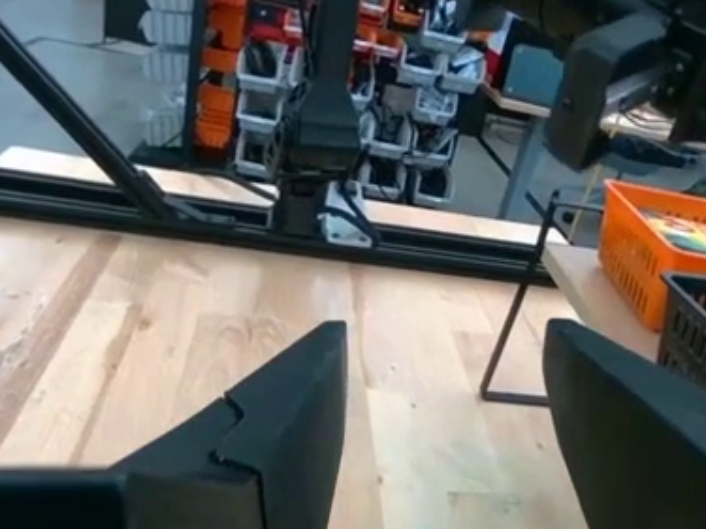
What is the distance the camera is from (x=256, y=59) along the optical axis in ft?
7.149

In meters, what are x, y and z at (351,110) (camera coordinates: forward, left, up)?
(0.601, 0.001, 0.153)

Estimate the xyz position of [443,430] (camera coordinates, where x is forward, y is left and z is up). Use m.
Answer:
(0.465, -0.069, -0.126)

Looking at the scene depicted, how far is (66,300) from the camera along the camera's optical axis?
1.708ft

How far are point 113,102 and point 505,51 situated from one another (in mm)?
2278

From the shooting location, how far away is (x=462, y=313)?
24.39 inches

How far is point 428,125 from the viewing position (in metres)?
2.276

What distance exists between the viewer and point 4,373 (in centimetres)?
43.5

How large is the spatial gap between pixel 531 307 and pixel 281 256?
0.906 ft

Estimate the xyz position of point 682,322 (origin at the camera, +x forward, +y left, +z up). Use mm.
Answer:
(278, -155, -27)

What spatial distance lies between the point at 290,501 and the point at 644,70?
0.217m

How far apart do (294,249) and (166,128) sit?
2.276 m

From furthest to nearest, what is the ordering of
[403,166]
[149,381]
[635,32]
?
[403,166], [149,381], [635,32]

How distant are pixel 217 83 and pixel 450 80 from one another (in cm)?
100.8

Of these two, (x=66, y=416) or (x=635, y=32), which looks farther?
(x=66, y=416)

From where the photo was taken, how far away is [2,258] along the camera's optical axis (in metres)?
0.556

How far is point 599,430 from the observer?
83mm

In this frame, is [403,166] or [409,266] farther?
[403,166]

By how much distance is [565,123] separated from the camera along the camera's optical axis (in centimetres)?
22.2

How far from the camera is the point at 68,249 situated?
0.591 meters

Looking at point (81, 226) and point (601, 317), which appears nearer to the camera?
point (601, 317)

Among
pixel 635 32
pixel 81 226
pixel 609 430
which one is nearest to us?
pixel 609 430

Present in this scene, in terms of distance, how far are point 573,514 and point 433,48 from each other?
6.355 feet
